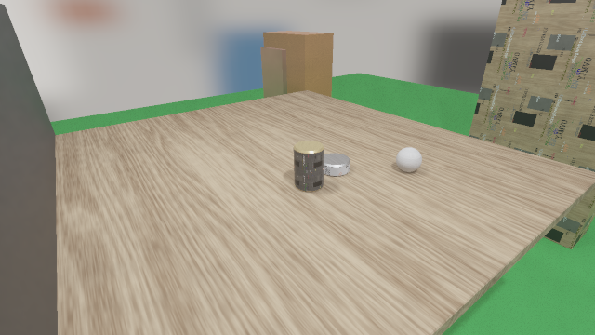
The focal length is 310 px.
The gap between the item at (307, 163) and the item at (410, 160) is 213 mm.
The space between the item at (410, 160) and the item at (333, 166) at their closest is 123 mm.
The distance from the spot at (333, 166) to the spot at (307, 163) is 117 mm.
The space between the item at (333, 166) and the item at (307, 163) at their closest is 32 mm.
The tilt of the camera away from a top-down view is 63 degrees.
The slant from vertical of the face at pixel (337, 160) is 89 degrees.
